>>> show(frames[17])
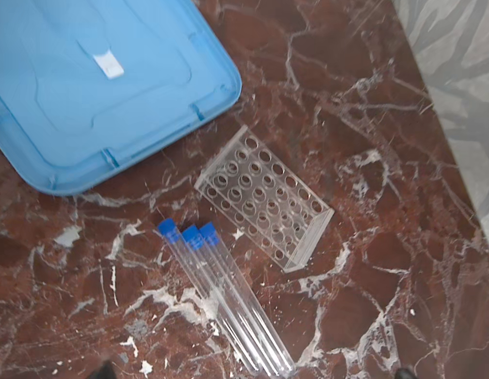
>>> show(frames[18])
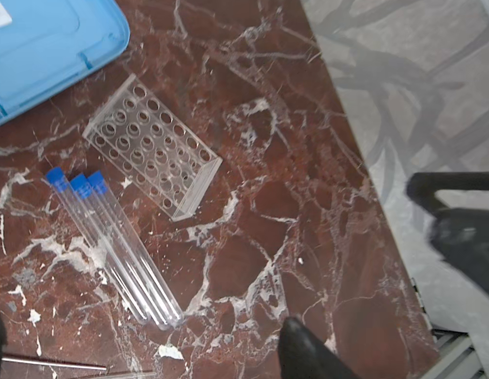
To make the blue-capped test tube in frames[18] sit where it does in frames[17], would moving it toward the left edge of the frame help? No
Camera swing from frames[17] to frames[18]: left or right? Right
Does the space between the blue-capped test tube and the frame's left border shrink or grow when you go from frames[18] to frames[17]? Grow
